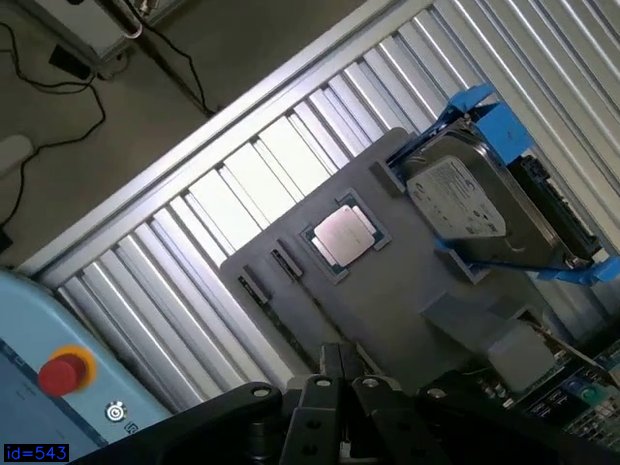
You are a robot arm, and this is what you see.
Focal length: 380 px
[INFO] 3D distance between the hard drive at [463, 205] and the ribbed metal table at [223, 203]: 203 millimeters
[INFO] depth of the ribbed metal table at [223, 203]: 345 millimeters
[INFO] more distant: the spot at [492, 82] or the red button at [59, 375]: The spot at [492, 82]
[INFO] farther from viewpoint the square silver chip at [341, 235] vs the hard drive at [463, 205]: The square silver chip
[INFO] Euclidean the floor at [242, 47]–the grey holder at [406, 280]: 1075 millimeters
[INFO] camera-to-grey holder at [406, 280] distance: 338 millimeters
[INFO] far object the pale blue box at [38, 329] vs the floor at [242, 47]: The floor
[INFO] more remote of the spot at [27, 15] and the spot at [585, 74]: The spot at [27, 15]
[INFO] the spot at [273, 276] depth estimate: 337 millimeters
